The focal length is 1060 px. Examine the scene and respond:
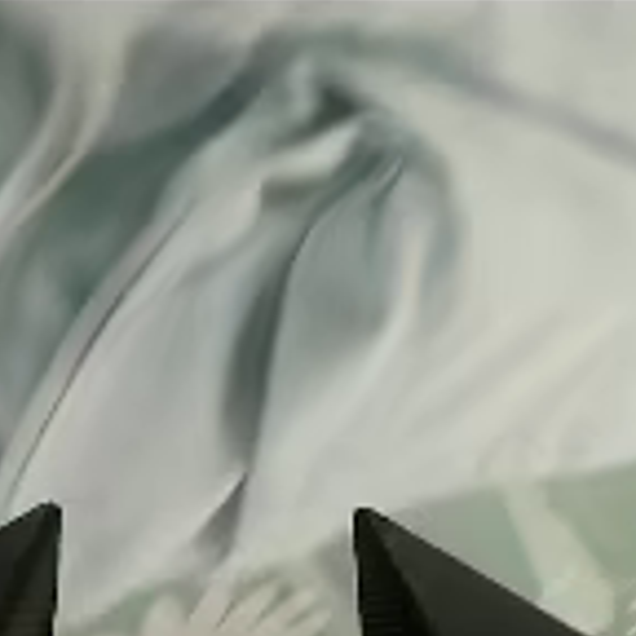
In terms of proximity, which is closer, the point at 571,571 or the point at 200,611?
the point at 200,611

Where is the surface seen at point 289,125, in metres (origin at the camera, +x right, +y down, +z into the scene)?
(-0.007, -0.044, 0.245)

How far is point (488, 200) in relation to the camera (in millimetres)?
298

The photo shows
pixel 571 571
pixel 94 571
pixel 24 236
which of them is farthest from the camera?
pixel 571 571

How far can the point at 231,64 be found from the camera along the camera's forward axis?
22.7 cm

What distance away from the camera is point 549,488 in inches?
16.39

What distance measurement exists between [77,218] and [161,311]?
1.50 inches

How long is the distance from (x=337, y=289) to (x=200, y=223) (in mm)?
53

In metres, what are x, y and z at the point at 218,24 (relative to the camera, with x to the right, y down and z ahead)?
(-0.020, -0.060, 0.219)

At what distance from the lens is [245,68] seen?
22.9 cm

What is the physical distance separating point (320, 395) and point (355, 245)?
0.05 meters

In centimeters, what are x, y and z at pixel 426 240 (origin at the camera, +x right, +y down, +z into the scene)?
(2.9, -2.1, 29.4)

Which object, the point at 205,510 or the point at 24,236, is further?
the point at 205,510

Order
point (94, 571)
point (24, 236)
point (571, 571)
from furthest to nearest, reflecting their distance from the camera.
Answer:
point (571, 571), point (94, 571), point (24, 236)

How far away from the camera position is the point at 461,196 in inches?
11.48

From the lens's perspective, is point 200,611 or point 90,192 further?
point 200,611

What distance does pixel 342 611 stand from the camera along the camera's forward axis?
0.39 metres

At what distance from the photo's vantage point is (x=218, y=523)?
1.054 feet

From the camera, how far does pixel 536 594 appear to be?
46.7cm

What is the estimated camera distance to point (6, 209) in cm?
21.8

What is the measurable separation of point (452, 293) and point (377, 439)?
2.18 inches

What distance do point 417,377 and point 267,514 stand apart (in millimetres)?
63

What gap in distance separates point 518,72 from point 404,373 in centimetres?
9.6
